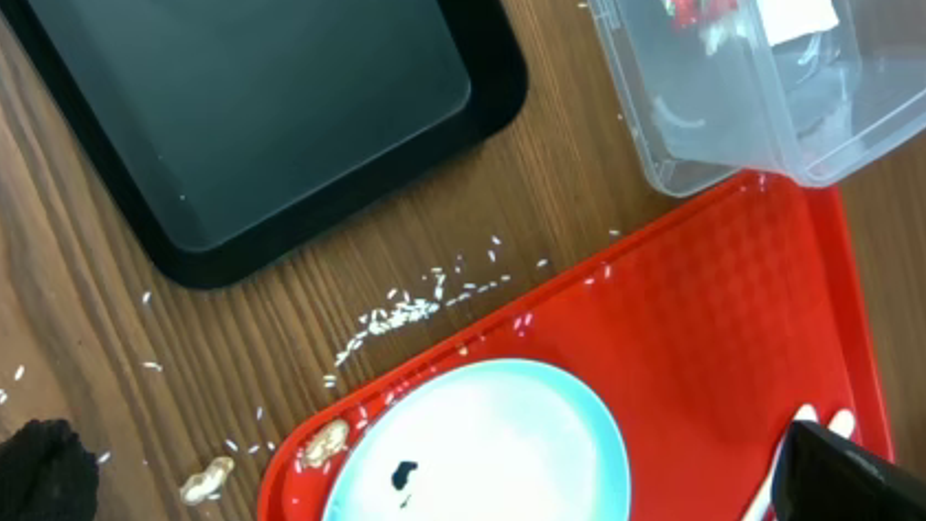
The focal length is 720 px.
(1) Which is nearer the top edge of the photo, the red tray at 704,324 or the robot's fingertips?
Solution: The red tray at 704,324 is nearer the top of the photo than the robot's fingertips.
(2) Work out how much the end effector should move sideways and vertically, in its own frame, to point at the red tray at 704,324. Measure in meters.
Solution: Move 0.170 m to the right and 0.192 m down.
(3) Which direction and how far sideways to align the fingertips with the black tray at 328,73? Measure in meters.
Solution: Roughly 0.050 m to the left.
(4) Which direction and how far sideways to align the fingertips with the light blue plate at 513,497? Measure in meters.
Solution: Roughly 0.044 m to the right.
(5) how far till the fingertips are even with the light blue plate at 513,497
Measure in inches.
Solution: About 8.3 in, forward only.
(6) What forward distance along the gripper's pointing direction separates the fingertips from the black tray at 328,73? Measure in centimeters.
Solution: About 26.1 cm along the axis.
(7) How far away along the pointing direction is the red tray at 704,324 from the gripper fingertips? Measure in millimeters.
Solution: About 299 mm along the axis.
